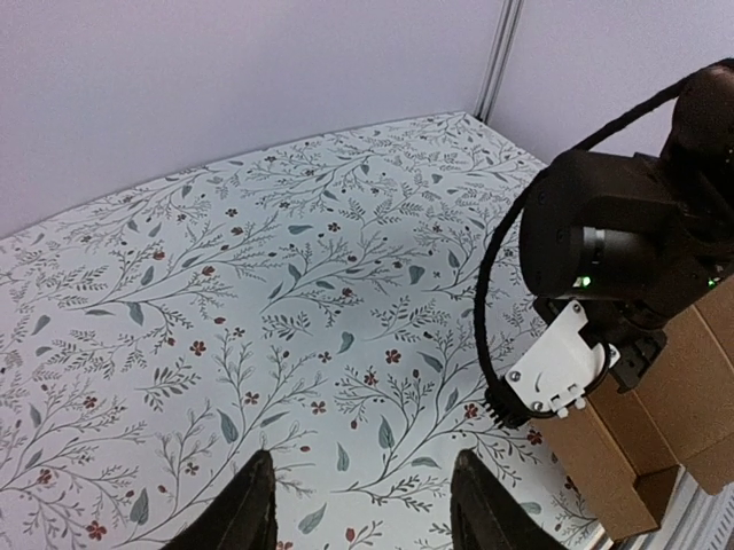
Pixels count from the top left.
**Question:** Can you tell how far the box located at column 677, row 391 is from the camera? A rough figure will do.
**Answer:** 253 millimetres.

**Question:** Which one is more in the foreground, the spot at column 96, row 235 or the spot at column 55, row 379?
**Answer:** The spot at column 55, row 379.

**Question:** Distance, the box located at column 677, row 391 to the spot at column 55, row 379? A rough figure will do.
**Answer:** 596 millimetres.

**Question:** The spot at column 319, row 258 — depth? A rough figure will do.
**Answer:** 471 millimetres.

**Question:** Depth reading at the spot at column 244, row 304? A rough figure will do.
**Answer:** 412 millimetres.

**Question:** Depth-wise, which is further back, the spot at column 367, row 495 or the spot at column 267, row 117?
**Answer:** The spot at column 267, row 117.

